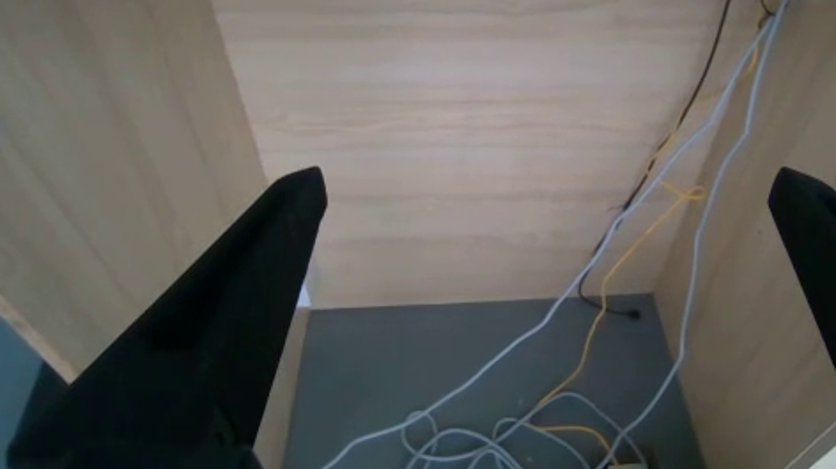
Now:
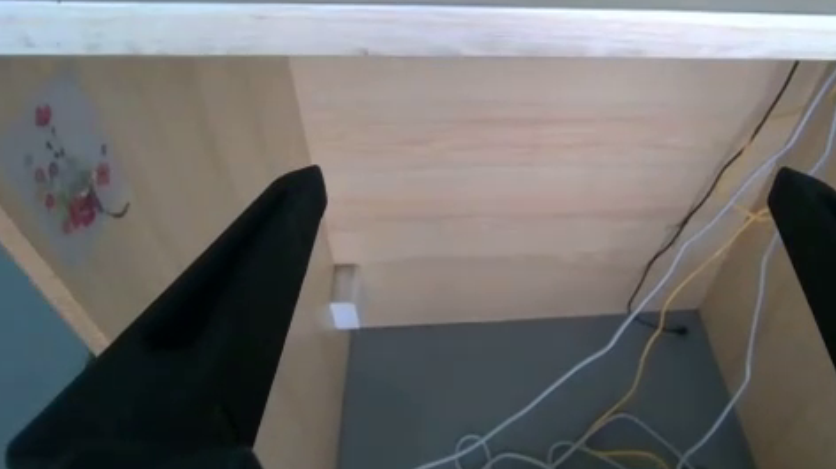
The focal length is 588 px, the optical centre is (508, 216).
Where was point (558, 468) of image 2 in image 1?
[502, 443]
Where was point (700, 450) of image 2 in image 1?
[639, 426]
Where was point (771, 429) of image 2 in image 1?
[708, 406]
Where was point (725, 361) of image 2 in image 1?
[671, 343]
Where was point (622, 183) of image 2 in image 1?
[558, 164]
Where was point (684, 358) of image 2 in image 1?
[633, 339]
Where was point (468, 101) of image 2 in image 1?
[396, 82]
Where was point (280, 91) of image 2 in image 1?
[207, 69]
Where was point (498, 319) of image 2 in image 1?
[453, 300]
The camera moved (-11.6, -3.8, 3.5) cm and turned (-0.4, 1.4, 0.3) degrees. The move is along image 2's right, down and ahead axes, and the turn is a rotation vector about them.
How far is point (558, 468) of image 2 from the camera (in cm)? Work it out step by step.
Match in image 1: (502, 443)
Lens distortion: small
With the camera's turn undone = (502, 443) rotated by (0.4, -1.4, -0.3) degrees = (489, 438)
Shift in x = 489 - 558 = -69 px
Pixels from centre = 489 - 508 = -19 px
Depth = (focal length * move right - pixels from centre * move ahead) / shift = (588 * (-11.6) - (-19) * 3.5) / (-69) = (-6820.8 - (-66.5)) / (-69) = -6754.3 / (-69) = 97.9 cm
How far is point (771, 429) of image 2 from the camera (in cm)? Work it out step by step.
Match in image 1: (708, 406)
Lens distortion: small
With the camera's turn undone = (708, 406) rotated by (0.4, -1.4, -0.3) degrees = (693, 399)
Shift in x = 693 - 771 = -78 px
Pixels from centre = 693 - 508 = 185 px
Depth = (focal length * move right - pixels from centre * move ahead) / shift = (588 * (-11.6) - 185 * 3.5) / (-78) = (-6820.8 - 647.5) / (-78) = -7468.3 / (-78) = 95.7 cm
